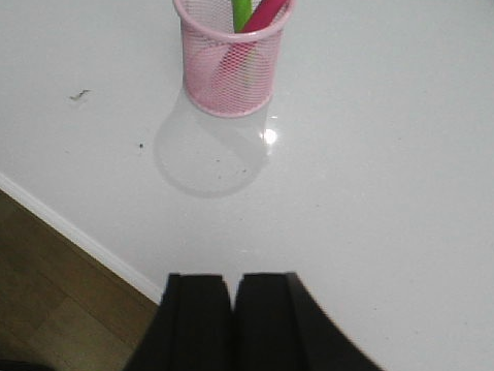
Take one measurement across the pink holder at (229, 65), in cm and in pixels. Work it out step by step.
Real size ≈ 7.5 cm
Edge pixels: (180, 24), (278, 48)
Size in the image = sqrt((278 - 180)^2 + (48 - 24)^2) = 101 px
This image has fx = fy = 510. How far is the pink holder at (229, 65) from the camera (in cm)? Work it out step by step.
Distance = focal length * real size / size in the image = 510 * 7.5 / 101 = 37.9 cm
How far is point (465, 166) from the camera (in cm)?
42.3
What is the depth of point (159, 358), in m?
0.086
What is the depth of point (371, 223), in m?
0.396
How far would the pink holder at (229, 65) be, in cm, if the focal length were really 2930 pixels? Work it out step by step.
Distance = focal length * real size / size in the image = 2930 * 7.5 / 101 = 217.6 cm
